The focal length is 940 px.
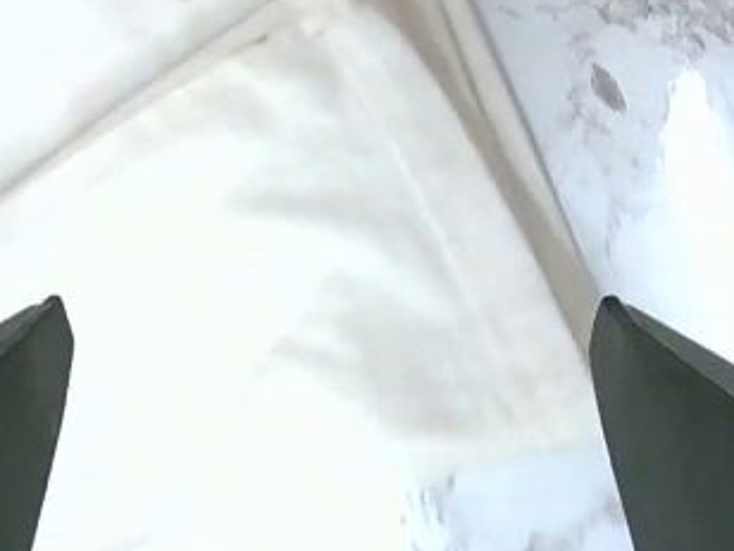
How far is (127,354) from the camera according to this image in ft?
0.94

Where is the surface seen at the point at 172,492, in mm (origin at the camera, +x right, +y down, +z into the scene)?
(-62, 68, 299)

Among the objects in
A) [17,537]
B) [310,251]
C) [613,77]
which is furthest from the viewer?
[310,251]

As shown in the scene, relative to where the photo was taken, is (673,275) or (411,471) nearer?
(673,275)

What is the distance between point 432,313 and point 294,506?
0.257ft

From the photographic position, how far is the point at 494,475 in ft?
0.90

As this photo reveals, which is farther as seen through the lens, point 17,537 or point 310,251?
point 310,251

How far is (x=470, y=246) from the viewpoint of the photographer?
25.5 centimetres

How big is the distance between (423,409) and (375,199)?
6.3 centimetres

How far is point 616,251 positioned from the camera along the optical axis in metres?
0.25

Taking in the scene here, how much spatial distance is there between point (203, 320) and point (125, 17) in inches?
3.56

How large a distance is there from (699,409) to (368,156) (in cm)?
15.5

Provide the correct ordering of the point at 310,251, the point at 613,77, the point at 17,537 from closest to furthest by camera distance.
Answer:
the point at 17,537 → the point at 613,77 → the point at 310,251

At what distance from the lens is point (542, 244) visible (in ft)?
0.82

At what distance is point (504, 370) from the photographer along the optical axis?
0.26 m

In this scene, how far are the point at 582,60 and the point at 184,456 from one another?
16.8 cm

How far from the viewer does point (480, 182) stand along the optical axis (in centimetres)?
24.9

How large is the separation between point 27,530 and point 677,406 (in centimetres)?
8.9

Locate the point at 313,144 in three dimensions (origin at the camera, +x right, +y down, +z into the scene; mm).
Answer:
(-15, -36, 254)

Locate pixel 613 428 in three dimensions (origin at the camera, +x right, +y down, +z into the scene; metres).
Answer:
(0.037, 0.023, 0.144)

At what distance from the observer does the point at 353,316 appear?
0.27 m

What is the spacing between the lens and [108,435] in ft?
0.97

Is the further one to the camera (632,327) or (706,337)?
(706,337)
